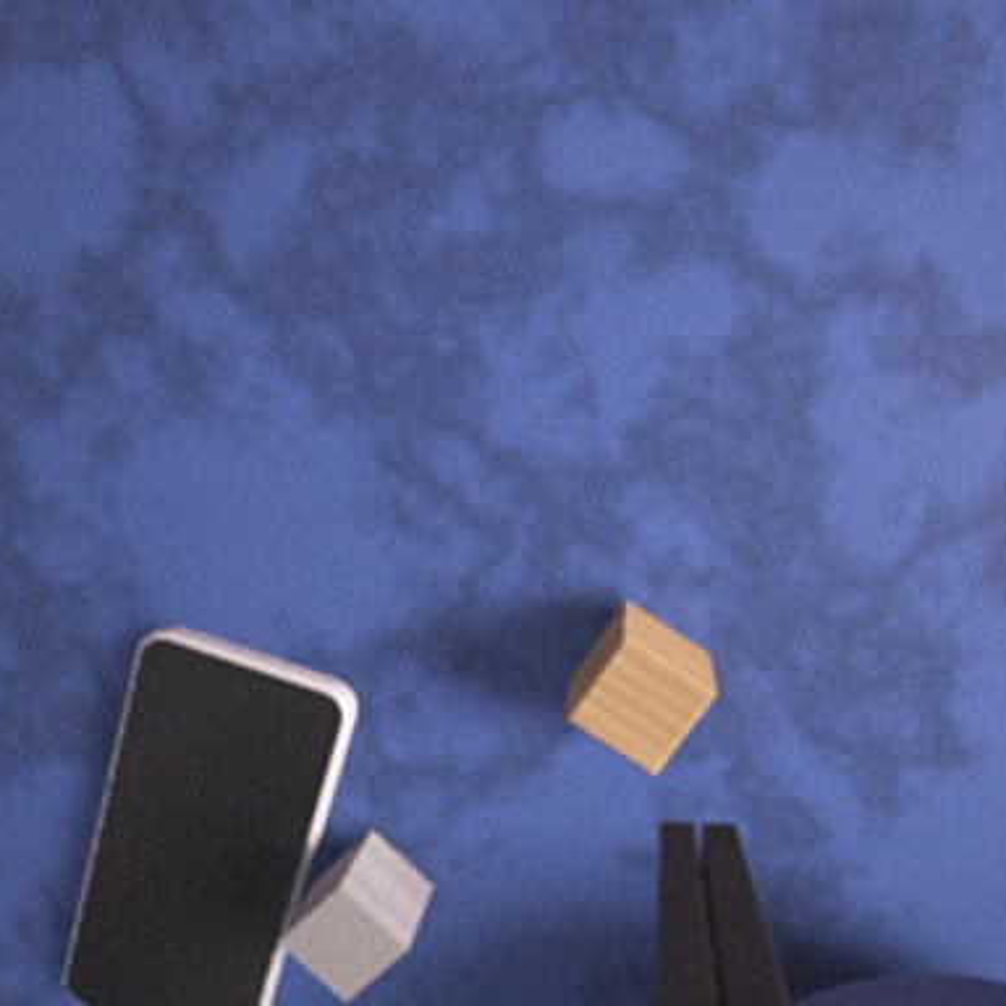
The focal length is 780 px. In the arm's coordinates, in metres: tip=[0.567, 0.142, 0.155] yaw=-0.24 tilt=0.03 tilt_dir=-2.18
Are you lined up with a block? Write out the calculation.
Block: at (640, 687)
Where the gripper would land: (672, 610)
Gap right in the picture ≈ -0.009 m
Gap up in the picture ≈ -0.013 m
Picture right, in the arm's axes = (cos(yaw), sin(yaw)) = (cos(-0.24), sin(-0.24)) = (0.971, -0.238)
Picture up, in the arm's axes = (-sin(yaw), cos(yaw)) = (0.238, 0.971)
Move = gap right × picture right + gap up × picture up = -0.009 × (0.971, -0.238) + (-0.013) × (0.238, 0.971) = (-0.012, -0.010) m
New position = tip + move = (0.567, 0.142) + (-0.012, -0.010) = (0.555, 0.132) m
Distance to move = √((-0.012)² + (-0.010)²) = 0.016 m
Lined up (within 0.02 m)? 0.016 < 0.02, so yes
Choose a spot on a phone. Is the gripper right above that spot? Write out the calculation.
Phone: at (205, 826)
Where the gripper would land: (672, 610)
Gap right in the picture ≈ -0.156 m
Gap up in the picture ≈ -0.075 m
Picture right, in the arm's axes = (cos(yaw), sin(yaw)) = (cos(-0.24), sin(-0.24)) = (0.971, -0.238)
Picture up, in the arm's axes = (-sin(yaw), cos(yaw)) = (0.238, 0.971)
Move = gap right × picture right + gap up × picture up = -0.156 × (0.971, -0.238) + (-0.075) × (0.238, 0.971) = (-0.169, -0.036) m
New position = tip + move = (0.567, 0.142) + (-0.169, -0.036) = (0.398, 0.106) m
Distance to move = √((-0.169)² + (-0.036)²) = 0.173 m
Lined up (within 0.02 m)? 0.173 ≥ 0.02, so no
